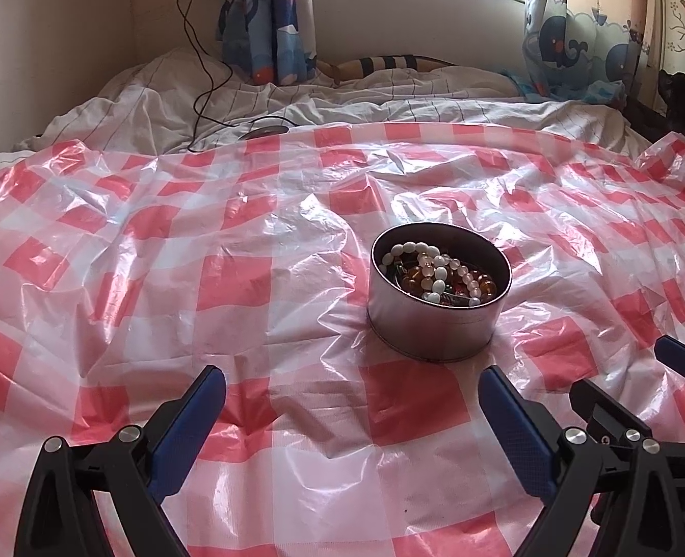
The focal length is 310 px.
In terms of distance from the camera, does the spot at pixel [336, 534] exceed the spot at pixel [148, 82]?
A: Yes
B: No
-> B
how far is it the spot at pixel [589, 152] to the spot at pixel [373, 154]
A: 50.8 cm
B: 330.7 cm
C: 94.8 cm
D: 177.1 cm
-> A
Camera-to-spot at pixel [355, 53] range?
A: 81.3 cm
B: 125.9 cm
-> A
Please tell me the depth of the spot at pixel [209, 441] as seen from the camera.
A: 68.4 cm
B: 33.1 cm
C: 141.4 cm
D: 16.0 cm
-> D
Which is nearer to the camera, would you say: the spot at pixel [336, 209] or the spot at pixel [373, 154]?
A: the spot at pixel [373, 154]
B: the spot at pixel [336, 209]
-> B
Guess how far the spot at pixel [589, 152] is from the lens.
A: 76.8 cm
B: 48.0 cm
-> B
